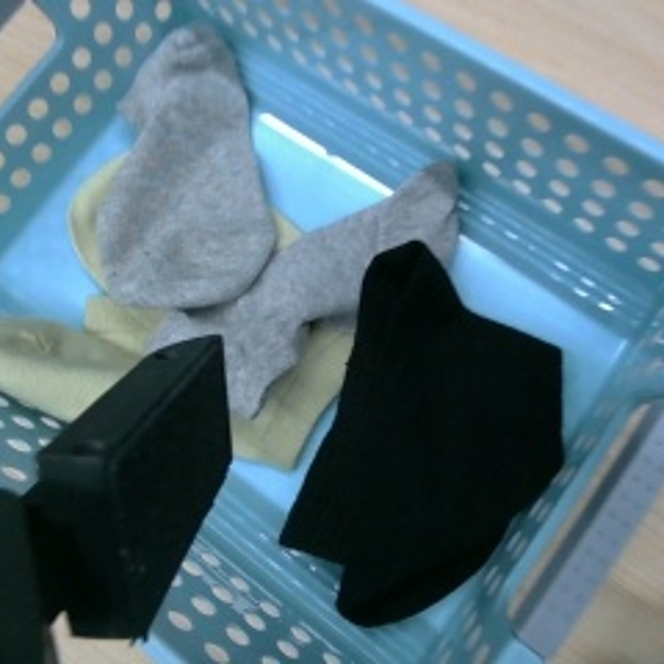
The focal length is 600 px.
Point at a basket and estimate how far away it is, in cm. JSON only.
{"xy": [623, 253], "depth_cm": 23.9}
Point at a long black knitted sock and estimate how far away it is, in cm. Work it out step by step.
Pixel: (438, 457)
Edge pixels: (381, 624), (480, 316)
Size in pixels = sqrt((480 - 381)^2 + (624 - 316)^2) = 324 px
Real size: about 12.5 cm
Distance from the camera = focal length * real size / size in pixels = 600 * 12.5 / 324 = 23.1 cm
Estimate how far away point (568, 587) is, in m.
0.16
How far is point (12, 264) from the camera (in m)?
0.29
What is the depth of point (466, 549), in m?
0.22
